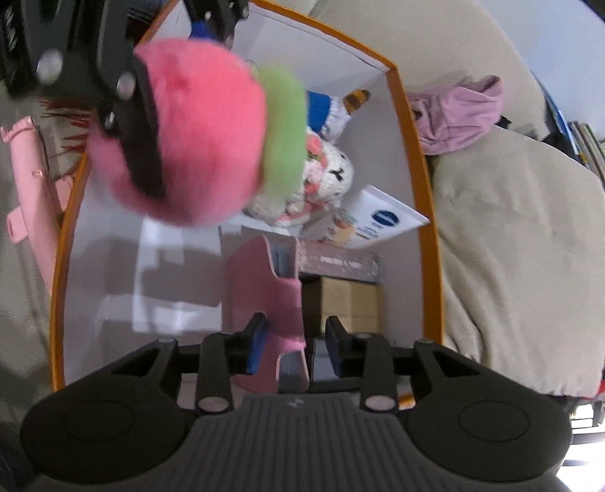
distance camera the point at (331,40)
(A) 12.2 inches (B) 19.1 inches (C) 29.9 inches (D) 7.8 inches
(D)

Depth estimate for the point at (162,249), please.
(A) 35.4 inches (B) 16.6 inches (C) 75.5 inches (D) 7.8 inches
(D)

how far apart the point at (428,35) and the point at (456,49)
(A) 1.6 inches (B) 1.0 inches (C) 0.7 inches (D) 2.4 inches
(D)

